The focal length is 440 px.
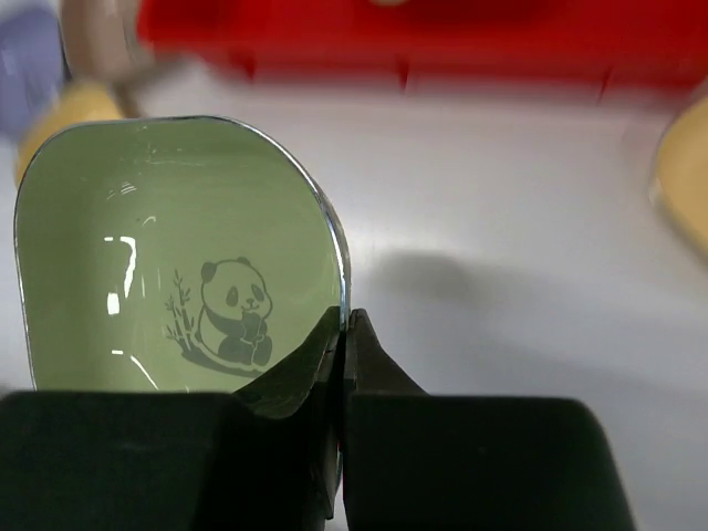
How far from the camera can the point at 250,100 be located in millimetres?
393

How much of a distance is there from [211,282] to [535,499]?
165 millimetres

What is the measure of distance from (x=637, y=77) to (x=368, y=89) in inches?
7.68

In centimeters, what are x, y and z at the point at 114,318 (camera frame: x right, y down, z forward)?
(-10.9, 2.4, 18.9)

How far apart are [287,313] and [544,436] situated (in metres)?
0.145

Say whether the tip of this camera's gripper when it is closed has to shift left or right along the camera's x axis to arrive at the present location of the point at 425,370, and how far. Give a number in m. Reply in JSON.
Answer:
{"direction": "right", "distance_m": 0.052}

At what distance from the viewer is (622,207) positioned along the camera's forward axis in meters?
0.297

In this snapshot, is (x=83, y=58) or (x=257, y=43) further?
(x=83, y=58)

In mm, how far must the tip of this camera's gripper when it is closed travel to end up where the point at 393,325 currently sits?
194

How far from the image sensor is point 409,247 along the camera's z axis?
1.114ft

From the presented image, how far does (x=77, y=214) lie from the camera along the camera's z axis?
6.84 inches

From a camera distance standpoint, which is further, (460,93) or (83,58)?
(83,58)

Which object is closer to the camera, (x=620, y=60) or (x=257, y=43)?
(x=620, y=60)

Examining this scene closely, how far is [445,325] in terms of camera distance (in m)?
0.327

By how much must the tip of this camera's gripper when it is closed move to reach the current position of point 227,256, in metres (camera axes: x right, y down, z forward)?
(-0.049, -0.022, 0.024)

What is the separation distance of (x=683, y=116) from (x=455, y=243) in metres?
0.169

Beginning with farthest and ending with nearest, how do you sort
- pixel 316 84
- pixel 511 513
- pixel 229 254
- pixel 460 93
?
1. pixel 316 84
2. pixel 460 93
3. pixel 229 254
4. pixel 511 513

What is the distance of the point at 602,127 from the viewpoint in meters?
0.305

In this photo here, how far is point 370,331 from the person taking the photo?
0.118m

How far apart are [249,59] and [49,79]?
0.264m

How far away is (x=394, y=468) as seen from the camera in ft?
0.098

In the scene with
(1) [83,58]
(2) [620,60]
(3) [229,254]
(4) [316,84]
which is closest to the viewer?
(3) [229,254]

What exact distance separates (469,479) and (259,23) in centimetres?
44.3

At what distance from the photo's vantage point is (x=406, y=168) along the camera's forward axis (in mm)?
345

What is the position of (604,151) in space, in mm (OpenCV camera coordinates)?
(170, -79, 303)

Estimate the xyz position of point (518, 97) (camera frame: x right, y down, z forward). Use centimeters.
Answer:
(11.6, -12.3, 32.3)

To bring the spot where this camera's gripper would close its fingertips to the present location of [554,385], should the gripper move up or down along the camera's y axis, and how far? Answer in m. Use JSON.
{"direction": "down", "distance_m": 0.067}
